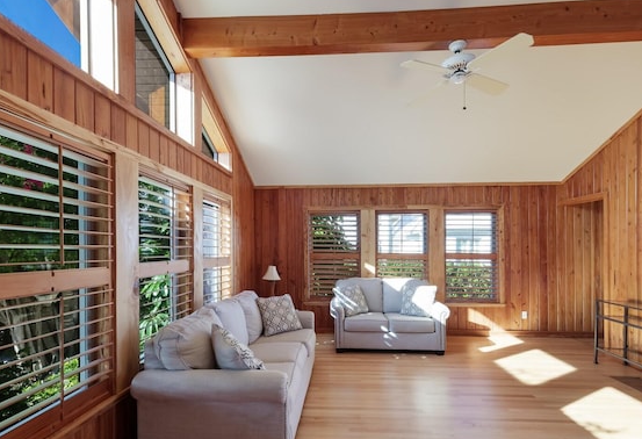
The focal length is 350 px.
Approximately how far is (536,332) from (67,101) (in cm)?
632

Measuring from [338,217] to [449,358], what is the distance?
2.67 metres

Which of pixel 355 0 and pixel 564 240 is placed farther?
pixel 564 240

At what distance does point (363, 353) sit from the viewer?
181 inches

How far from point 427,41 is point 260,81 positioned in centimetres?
181

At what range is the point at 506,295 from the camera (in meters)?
5.49

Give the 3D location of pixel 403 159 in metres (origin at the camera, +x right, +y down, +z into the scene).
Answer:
(1.20, -0.86, 5.16)

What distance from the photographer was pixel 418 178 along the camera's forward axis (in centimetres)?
551

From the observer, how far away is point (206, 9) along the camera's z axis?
131 inches

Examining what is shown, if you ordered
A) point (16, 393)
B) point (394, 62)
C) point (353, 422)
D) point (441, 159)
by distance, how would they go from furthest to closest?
point (441, 159) > point (394, 62) > point (353, 422) > point (16, 393)

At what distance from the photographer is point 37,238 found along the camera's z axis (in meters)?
1.79

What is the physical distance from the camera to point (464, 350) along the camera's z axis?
4.74 m

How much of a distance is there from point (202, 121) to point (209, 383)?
3053 mm

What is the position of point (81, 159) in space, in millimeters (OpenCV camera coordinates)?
(-1383, -343, 2074)

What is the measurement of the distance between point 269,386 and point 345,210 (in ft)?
13.0

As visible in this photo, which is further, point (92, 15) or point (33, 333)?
point (92, 15)

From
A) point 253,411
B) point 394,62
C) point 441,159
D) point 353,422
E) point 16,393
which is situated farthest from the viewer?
point 441,159

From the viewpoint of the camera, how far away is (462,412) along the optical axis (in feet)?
9.62

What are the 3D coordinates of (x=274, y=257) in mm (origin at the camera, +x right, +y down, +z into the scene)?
(-767, 632, 5855)

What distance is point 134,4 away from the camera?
2.66 m

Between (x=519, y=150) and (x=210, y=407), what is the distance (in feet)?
15.9

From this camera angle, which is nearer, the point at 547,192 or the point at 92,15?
the point at 92,15

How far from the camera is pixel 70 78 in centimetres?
198
